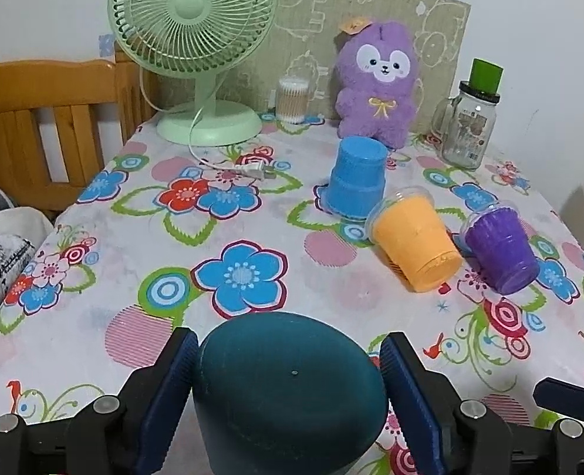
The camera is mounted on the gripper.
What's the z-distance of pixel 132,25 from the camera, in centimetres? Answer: 36.8 centimetres.
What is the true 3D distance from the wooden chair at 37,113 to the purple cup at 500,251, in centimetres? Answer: 87.4 centimetres.
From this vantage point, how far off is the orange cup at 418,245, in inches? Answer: 12.0 inches.
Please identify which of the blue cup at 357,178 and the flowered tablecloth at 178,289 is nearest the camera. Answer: The flowered tablecloth.
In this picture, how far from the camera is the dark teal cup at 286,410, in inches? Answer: 3.6 inches.
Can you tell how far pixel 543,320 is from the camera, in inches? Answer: 12.0 inches.
